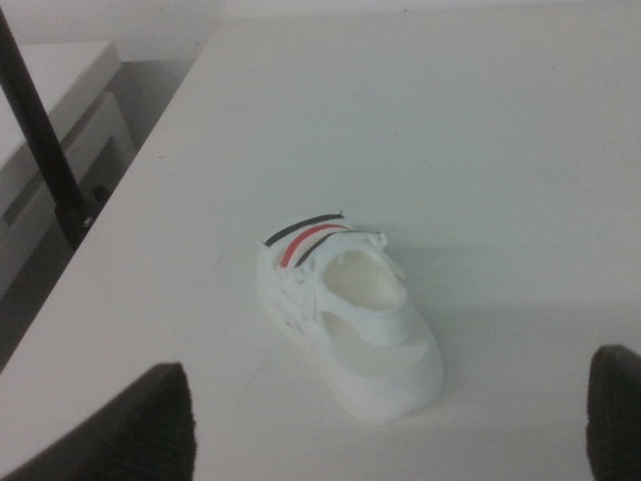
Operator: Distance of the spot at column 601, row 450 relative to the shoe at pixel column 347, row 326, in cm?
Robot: 15.7 cm
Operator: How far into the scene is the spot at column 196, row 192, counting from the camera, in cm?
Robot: Close to 40.6 cm.
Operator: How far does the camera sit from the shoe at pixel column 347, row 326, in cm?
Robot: Looks like 26.1 cm.
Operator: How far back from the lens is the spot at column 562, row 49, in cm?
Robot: The camera is 49.1 cm from the spot at column 562, row 49.
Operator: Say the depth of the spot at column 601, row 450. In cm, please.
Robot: It's about 10.9 cm away.
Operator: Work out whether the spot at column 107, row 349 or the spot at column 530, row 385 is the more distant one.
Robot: It's the spot at column 107, row 349.
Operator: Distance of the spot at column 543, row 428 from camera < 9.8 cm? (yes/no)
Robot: No
